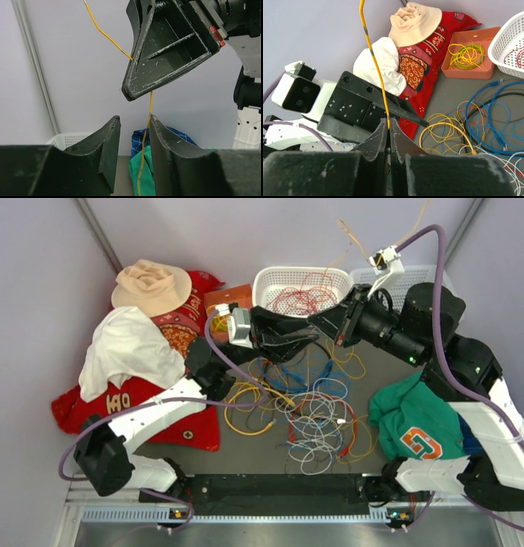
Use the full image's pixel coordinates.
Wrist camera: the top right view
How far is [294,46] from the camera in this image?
24.89 inches

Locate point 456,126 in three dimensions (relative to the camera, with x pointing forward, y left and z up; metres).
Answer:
(0.587, -0.231, -0.098)

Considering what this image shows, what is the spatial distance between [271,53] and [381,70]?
0.417 meters

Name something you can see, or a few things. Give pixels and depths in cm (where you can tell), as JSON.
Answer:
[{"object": "orange tray", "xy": [469, 73], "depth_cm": 60.8}, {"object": "single yellow cable", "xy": [373, 52]}, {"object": "green-yellow coil", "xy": [464, 52], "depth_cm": 68.9}]

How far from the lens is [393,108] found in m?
0.178

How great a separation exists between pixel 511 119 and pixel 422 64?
0.365m

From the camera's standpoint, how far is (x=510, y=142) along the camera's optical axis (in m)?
0.479

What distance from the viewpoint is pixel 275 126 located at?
1.258 feet

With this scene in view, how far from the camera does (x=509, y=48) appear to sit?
60.0cm

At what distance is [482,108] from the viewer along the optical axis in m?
0.562

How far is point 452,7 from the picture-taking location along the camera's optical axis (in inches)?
28.66

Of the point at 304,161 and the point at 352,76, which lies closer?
the point at 304,161

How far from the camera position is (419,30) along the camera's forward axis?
64.4cm

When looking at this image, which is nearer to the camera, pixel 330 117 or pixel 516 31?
pixel 330 117

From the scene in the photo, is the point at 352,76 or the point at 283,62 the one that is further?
the point at 283,62

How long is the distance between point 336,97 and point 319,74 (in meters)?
0.614

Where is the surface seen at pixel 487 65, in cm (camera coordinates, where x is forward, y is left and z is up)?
(62.4, -37.2, 13.5)

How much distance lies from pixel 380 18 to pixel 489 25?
0.515 meters
